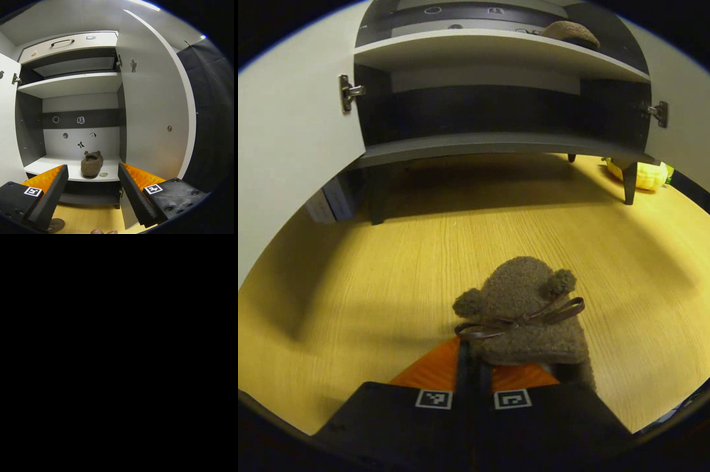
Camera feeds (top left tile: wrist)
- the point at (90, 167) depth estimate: 33.7 cm
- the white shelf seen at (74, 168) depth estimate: 41.0 cm
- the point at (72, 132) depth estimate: 58.5 cm
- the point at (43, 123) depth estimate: 55.1 cm
